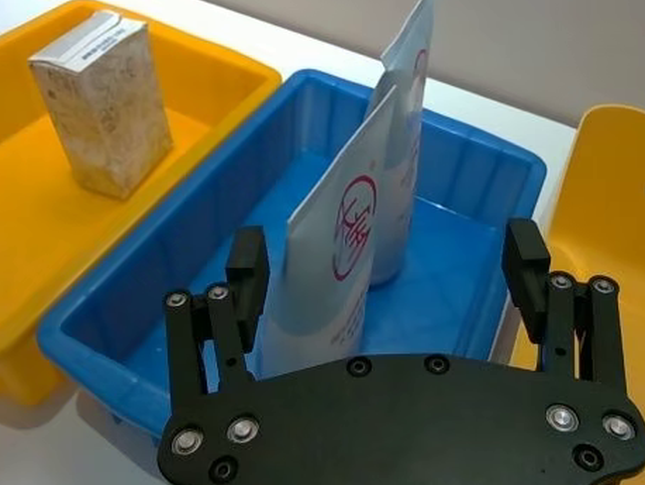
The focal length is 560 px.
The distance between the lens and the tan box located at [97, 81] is 30 cm.
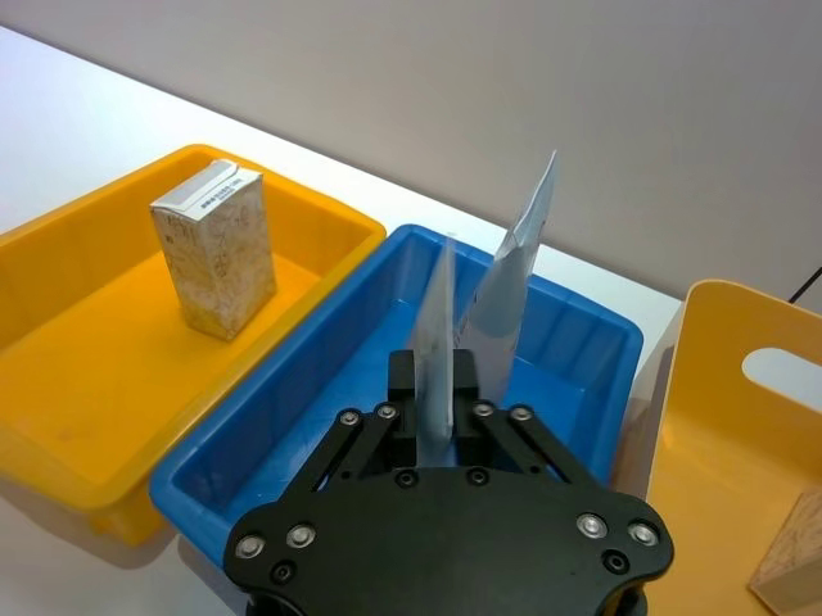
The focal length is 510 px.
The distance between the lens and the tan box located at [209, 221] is 27 cm.
